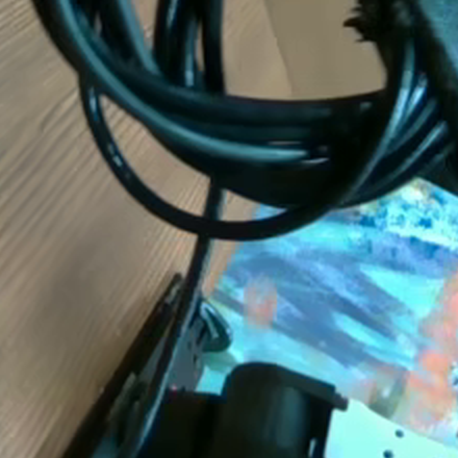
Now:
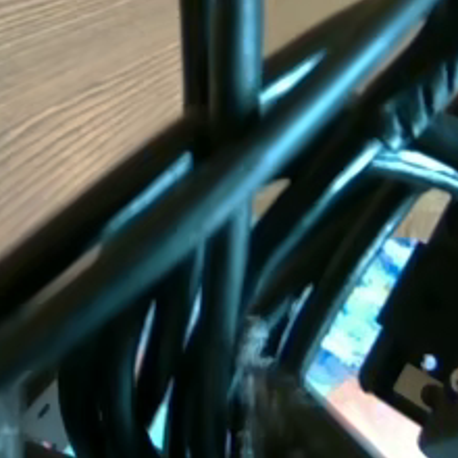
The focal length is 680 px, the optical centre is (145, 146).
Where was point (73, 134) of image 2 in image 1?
hidden
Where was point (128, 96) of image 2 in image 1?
hidden
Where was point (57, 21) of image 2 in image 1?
out of view
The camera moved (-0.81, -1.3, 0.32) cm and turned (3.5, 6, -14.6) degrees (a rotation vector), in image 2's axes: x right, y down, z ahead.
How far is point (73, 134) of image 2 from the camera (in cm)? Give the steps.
Same point in image 1: hidden, so can't triangulate
Depth by eye ≈ 58.4 cm
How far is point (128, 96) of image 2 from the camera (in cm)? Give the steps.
Same point in image 1: hidden, so can't triangulate
Depth by eye ≈ 66.3 cm
